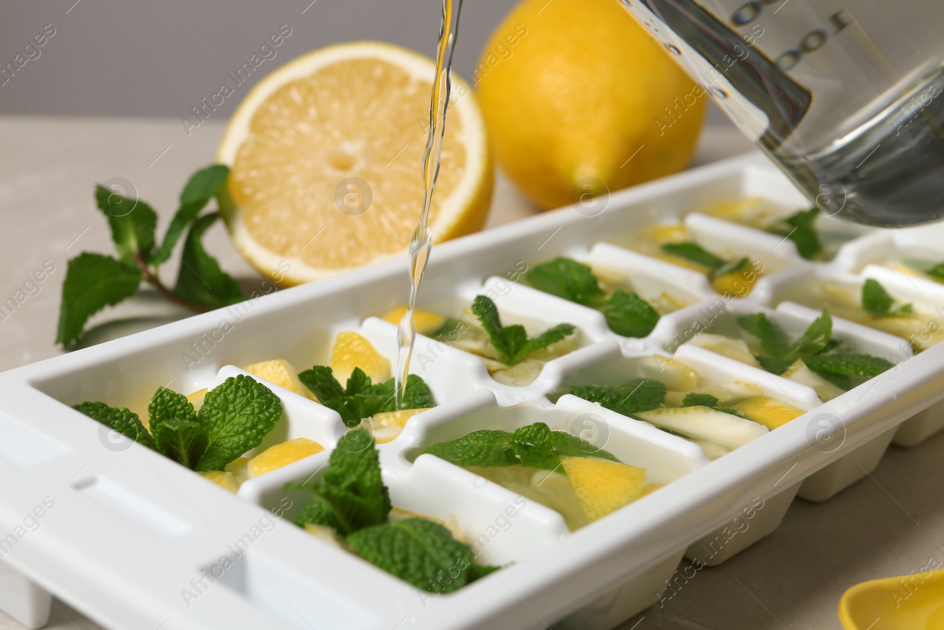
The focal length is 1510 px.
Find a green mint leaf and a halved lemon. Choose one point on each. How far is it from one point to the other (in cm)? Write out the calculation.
Green mint leaf: at (415, 554), depth ~ 23.1 cm
Halved lemon: at (348, 162), depth ~ 38.6 cm
Offset across the image ~ 7.9 cm
Depth offset = 38.6 - 23.1 = 15.5 cm
Straight-line distance = sqrt(offset across the image**2 + depth offset**2) = sqrt(7.9**2 + 15.5**2) = 17.4 cm
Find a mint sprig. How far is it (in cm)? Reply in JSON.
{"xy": [204, 429], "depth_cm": 27.4}
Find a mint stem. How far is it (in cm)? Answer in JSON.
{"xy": [165, 289], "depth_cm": 36.6}
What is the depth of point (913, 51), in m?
0.278
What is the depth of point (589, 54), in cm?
40.3
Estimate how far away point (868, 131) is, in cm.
29.0
